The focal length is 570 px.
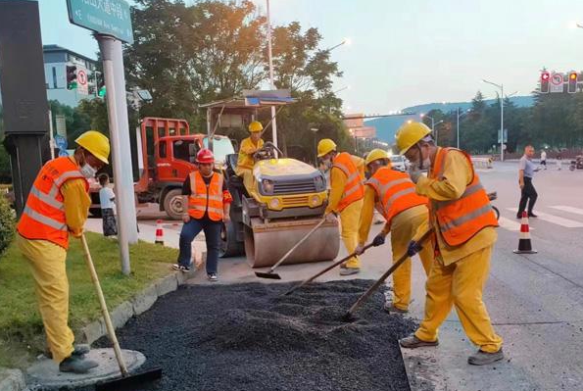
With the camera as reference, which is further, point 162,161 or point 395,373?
point 162,161

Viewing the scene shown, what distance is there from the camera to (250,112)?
14692 millimetres

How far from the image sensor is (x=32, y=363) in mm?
4264

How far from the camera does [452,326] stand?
5.11 m

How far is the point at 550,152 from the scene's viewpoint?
247 ft

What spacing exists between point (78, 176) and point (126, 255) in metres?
2.55

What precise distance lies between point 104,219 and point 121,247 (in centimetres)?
500

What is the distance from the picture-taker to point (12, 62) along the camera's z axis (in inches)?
295

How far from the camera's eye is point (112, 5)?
6454mm

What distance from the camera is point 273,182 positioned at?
8397 mm

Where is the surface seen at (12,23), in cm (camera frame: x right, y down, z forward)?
(-356, -220, 753)

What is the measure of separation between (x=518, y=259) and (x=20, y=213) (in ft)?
23.3

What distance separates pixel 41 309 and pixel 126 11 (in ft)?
13.3

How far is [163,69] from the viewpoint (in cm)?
2886

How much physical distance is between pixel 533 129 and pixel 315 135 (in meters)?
46.8

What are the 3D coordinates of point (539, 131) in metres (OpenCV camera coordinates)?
(34.19, -8.78, 77.76)

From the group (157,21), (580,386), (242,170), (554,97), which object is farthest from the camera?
(554,97)

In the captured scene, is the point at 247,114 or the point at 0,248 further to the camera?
the point at 247,114

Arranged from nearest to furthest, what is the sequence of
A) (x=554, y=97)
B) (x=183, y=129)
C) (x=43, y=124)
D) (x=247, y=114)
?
(x=43, y=124)
(x=247, y=114)
(x=183, y=129)
(x=554, y=97)

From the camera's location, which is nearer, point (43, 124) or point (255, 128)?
point (43, 124)

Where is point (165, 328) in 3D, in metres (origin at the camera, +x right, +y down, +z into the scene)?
(-1.15, 1.21, 5.29)

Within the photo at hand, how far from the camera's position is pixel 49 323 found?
4.17m

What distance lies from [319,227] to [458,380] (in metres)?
4.41
